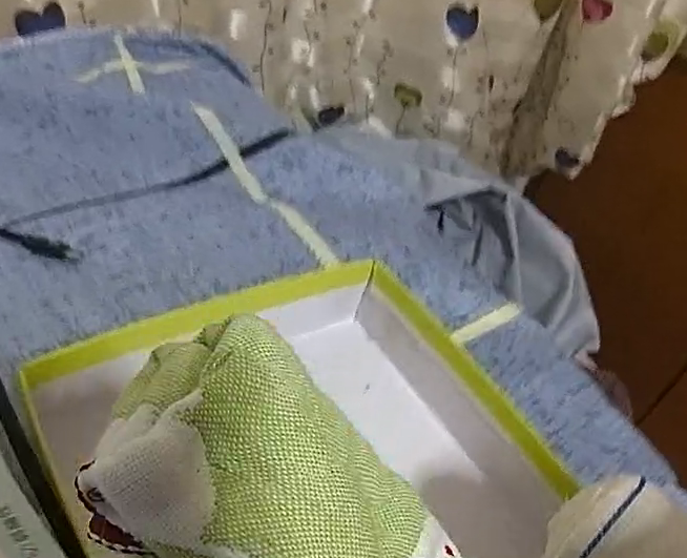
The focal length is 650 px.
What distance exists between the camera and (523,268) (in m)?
0.71

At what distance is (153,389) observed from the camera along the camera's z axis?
0.319ft

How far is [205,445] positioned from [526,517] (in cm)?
17.8

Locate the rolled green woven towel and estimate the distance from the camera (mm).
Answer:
[283,510], 85 mm

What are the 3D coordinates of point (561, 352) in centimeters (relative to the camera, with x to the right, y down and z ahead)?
(10.8, 3.3, 30.7)

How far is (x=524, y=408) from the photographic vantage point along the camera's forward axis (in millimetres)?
277

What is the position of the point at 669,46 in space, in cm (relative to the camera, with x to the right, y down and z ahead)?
(42.7, -33.9, 76.2)

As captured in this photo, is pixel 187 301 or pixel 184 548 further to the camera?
pixel 187 301

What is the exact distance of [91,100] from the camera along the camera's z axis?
14.46 inches

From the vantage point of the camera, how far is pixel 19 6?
0.45 metres

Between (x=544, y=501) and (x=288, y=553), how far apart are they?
163 mm

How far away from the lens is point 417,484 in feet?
0.76

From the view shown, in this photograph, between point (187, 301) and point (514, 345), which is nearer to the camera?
point (187, 301)

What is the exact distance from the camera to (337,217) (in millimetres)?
334

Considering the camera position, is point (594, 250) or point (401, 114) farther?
point (594, 250)

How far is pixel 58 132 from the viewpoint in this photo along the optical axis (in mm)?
344

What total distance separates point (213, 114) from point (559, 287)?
1.569 ft

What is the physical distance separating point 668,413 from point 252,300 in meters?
0.89
